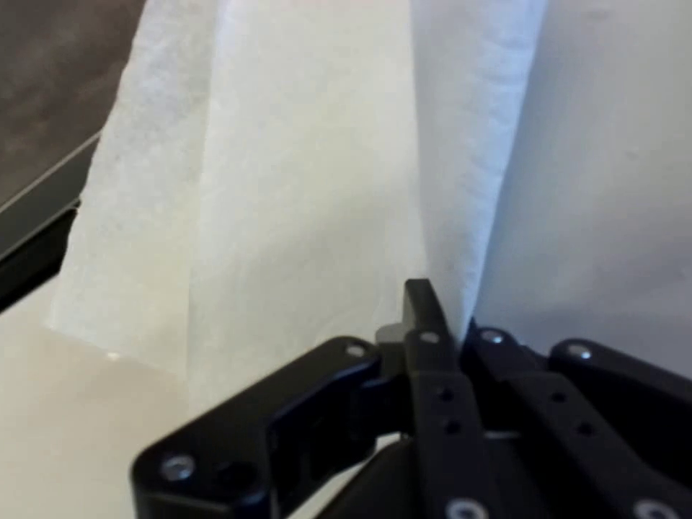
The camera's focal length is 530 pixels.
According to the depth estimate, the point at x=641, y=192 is 16.8 cm from the camera.
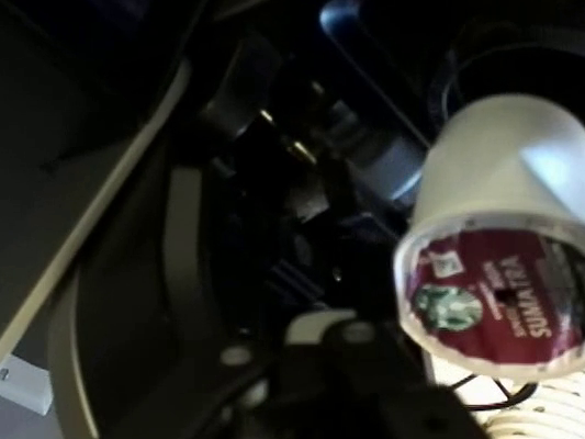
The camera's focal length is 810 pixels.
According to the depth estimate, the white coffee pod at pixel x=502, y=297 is 16.0 cm from the camera.
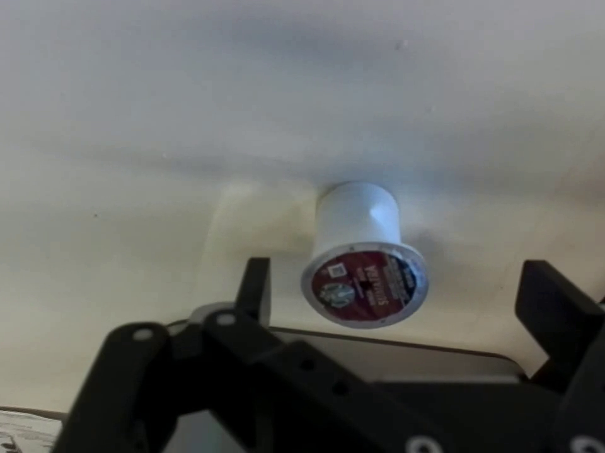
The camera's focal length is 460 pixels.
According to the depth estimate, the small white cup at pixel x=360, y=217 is 18.0 cm from the camera.
